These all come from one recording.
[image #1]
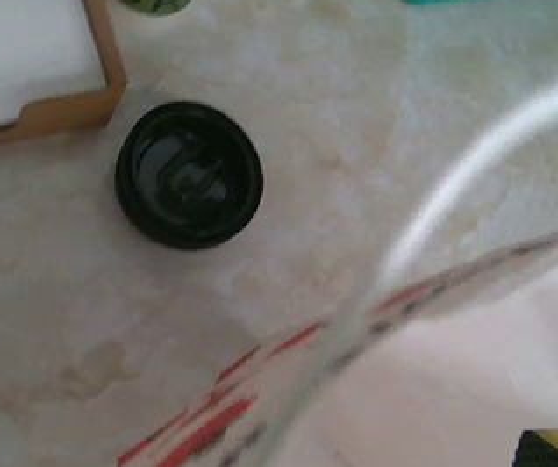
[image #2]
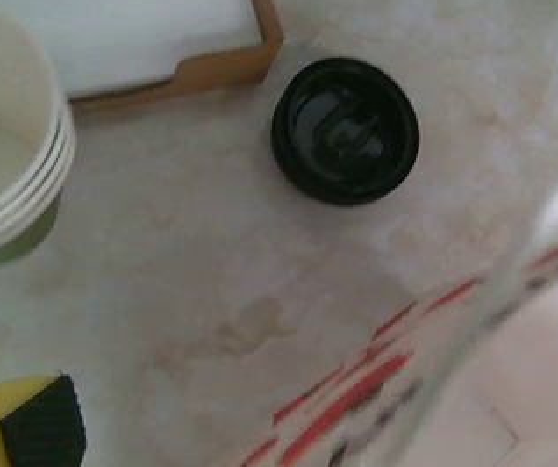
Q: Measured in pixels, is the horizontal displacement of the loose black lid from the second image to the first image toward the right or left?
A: left
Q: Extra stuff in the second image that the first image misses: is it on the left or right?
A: left
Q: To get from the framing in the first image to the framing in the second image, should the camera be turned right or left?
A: left
